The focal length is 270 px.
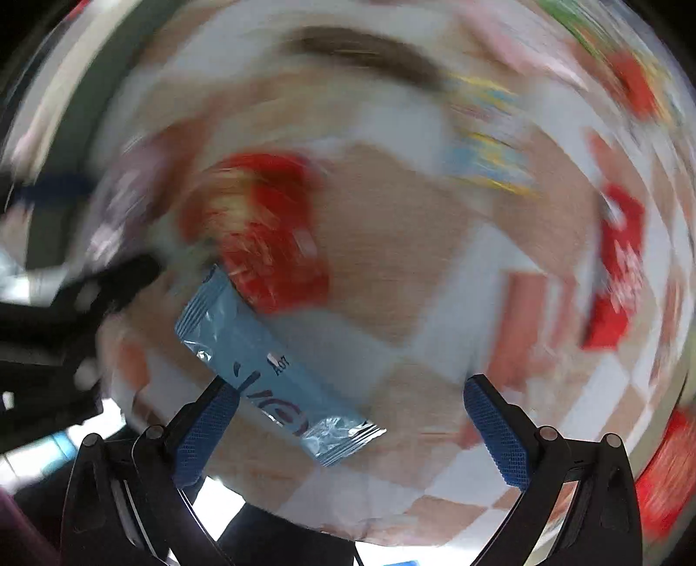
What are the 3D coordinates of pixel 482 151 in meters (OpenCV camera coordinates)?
(0.054, -0.060, 0.089)

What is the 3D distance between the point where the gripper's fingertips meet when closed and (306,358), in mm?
36

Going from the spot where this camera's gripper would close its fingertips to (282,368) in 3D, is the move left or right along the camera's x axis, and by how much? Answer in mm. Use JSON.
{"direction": "left", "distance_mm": 26}

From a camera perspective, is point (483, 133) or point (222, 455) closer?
point (483, 133)

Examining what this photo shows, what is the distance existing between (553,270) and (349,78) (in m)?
0.122

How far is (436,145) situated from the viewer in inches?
3.50

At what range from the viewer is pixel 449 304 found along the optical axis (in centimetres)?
9.8

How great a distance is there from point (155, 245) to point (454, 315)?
130 millimetres

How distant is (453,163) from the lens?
0.090 m

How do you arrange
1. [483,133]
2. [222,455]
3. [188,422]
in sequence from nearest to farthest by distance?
[188,422], [483,133], [222,455]

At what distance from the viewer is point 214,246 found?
0.310 ft

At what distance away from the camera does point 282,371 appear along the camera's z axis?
0.094 m

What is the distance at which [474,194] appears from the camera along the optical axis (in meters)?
0.092

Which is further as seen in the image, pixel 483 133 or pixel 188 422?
pixel 483 133

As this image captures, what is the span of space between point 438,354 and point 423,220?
0.171 ft

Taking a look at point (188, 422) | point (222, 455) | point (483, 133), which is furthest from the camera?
point (222, 455)

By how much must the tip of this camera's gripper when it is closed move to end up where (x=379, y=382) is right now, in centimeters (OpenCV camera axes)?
(1.0, -0.3, -2.7)

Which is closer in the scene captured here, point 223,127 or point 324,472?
point 223,127

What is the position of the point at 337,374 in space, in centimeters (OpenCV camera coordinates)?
(-0.5, 3.0, 10.2)

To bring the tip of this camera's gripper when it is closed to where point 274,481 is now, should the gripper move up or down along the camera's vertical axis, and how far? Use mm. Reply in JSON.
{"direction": "down", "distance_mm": 58}

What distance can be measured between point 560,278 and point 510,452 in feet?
0.269

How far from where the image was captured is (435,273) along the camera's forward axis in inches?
3.79

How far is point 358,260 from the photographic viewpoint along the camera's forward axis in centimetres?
9.6

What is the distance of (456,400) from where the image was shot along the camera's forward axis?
4.10 inches

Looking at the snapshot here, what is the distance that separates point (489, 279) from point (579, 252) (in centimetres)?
5.9

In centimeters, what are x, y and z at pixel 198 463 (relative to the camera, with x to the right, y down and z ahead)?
(-4.8, 5.2, 6.2)
